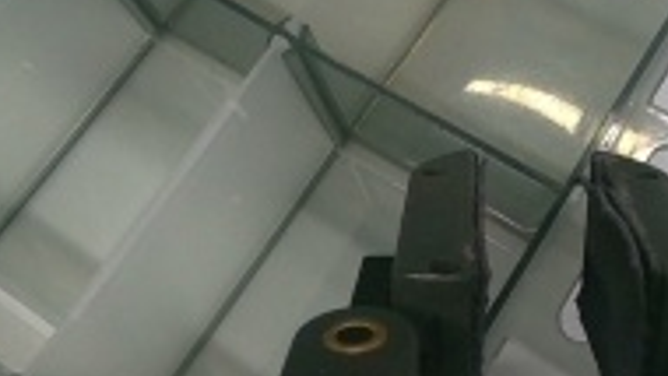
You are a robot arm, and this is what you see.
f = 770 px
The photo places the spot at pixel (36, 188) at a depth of 6.5 inches.
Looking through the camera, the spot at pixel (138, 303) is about 4.8 inches away.
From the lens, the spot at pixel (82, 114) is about 6.5 inches away.
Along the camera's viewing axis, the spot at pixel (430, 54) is 6.2 inches out.
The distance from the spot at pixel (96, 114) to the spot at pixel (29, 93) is 0.7 inches.
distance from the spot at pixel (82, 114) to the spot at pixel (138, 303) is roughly 2.3 inches
